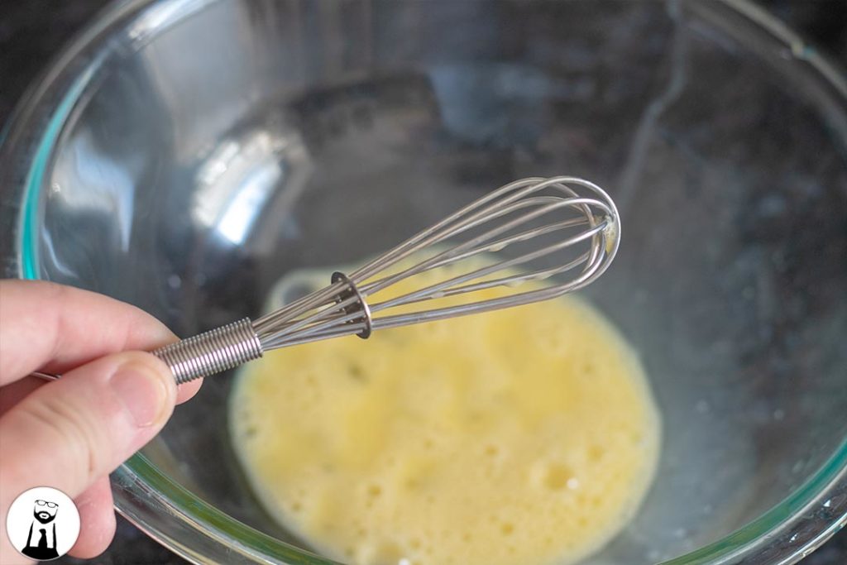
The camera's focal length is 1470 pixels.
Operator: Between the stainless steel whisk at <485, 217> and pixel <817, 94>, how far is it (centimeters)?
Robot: 12.2 cm
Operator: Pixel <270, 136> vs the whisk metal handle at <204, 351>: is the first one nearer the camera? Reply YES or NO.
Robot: NO
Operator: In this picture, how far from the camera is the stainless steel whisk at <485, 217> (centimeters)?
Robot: 33.7 cm
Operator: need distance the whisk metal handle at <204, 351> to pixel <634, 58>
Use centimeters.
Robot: 18.4 cm
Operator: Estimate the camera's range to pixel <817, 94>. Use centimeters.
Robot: 40.6 cm
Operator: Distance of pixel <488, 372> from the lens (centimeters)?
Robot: 41.9 cm
